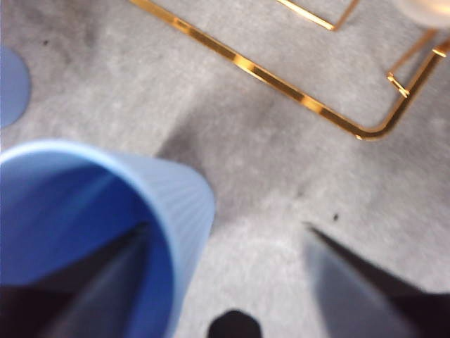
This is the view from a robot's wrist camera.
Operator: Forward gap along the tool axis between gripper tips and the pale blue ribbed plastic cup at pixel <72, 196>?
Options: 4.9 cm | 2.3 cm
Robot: 2.3 cm
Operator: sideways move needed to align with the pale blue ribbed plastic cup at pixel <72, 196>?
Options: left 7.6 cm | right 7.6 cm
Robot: left 7.6 cm
